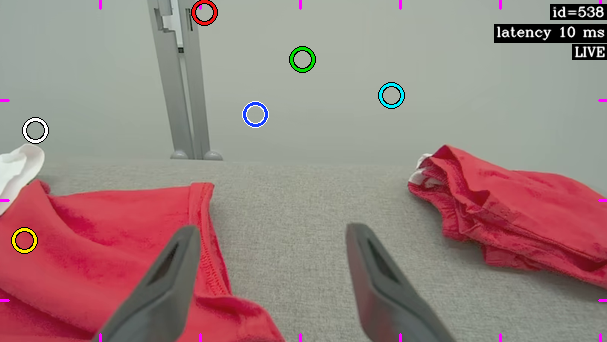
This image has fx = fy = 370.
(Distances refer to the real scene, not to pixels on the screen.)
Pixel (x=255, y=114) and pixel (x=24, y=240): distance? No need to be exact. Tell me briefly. Looks like 20 in.
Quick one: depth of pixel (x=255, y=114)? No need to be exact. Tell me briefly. Pixel (x=255, y=114) sits about 28 in away.
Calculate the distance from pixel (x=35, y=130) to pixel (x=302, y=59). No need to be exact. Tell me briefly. They're about 22 in apart.
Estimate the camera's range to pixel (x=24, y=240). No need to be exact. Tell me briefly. It's 10 in away.
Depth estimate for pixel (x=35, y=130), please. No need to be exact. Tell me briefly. 28 in or so.
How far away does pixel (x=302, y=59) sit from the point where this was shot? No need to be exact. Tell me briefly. I'd estimate 26 in.
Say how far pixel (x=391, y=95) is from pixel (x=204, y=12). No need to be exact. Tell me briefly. 14 in
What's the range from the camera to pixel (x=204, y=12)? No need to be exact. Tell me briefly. Looks like 25 in.
